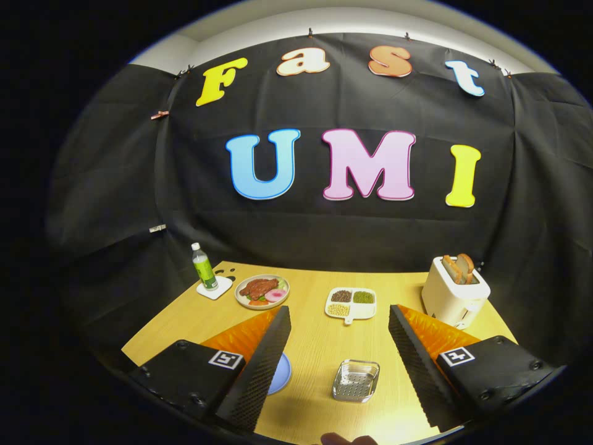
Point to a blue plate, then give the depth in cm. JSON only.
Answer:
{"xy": [282, 374], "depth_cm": 32.7}

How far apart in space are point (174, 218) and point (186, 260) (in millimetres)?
290

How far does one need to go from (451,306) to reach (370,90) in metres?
0.90

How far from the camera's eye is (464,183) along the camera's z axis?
2.022ft

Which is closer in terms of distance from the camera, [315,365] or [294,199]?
[315,365]

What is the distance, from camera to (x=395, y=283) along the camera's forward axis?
0.66 meters

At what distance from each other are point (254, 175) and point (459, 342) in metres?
0.88

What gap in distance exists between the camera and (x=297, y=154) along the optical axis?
77.4 centimetres

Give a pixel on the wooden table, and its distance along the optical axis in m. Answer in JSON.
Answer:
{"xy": [312, 346], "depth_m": 0.420}

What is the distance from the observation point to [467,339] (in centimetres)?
5.8

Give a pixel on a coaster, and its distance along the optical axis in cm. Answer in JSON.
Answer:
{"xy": [222, 287], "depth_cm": 74.5}

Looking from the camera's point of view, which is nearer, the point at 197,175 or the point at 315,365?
the point at 315,365

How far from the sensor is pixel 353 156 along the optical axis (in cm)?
71.8

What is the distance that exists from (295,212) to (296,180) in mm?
150

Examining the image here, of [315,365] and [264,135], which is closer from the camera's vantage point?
[315,365]

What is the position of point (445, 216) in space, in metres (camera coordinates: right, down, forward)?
(0.618, -0.036, 0.682)

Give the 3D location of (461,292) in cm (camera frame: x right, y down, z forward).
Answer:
(36.0, 18.3, 31.5)

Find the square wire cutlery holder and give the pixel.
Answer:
[356,381]

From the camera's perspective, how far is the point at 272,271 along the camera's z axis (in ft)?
2.92

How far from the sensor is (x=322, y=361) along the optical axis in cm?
36.0

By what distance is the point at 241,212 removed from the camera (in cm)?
91.7
